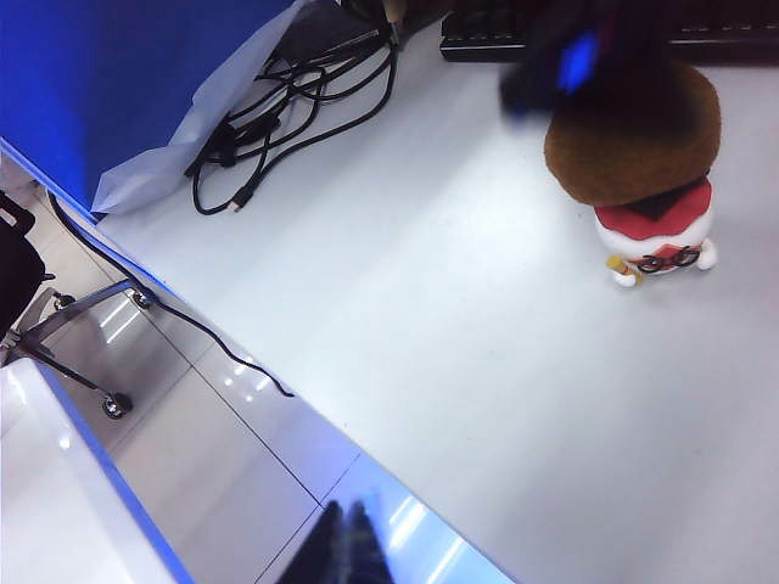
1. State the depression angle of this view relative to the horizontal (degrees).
47°
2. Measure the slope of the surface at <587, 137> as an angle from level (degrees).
51°
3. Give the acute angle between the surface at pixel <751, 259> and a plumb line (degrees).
90°
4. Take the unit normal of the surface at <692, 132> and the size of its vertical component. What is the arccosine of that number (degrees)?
68°
